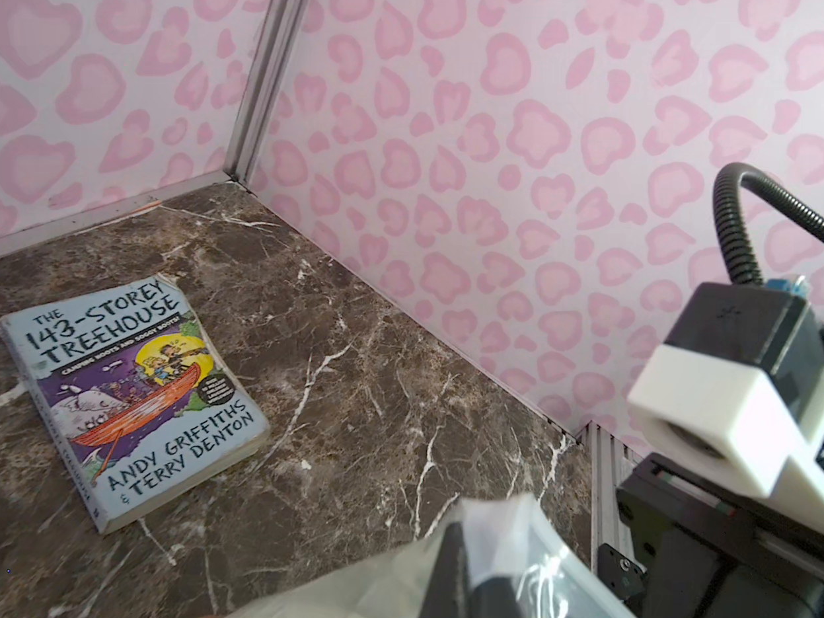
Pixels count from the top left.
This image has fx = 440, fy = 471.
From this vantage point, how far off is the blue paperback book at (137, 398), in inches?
14.9 inches

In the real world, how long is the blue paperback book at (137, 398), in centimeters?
20.0 centimeters

